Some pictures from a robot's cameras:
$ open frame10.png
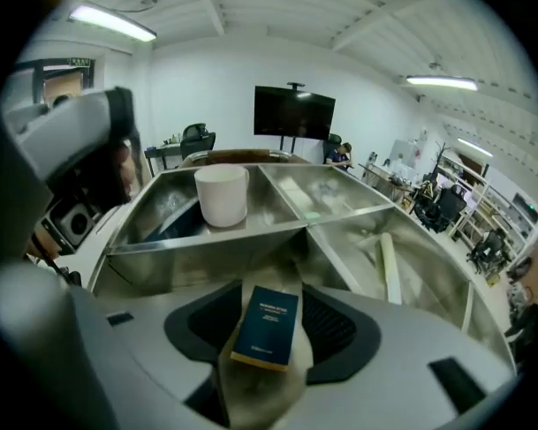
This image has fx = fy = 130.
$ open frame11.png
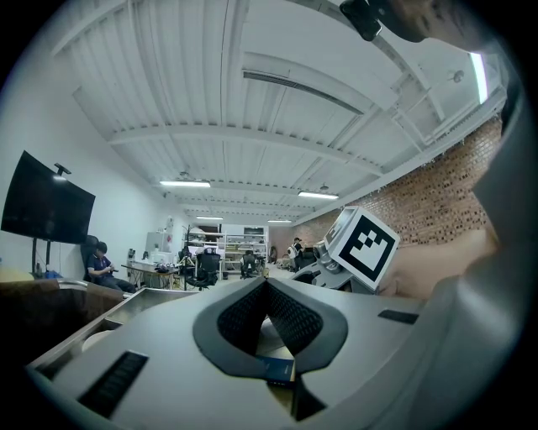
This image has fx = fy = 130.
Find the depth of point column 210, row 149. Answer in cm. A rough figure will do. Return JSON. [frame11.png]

{"result_cm": 214}

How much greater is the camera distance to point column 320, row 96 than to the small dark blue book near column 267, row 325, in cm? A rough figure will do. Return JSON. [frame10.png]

{"result_cm": 149}

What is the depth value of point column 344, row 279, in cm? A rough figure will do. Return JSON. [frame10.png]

{"result_cm": 10}

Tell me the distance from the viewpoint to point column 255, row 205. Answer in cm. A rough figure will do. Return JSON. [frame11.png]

{"result_cm": 462}

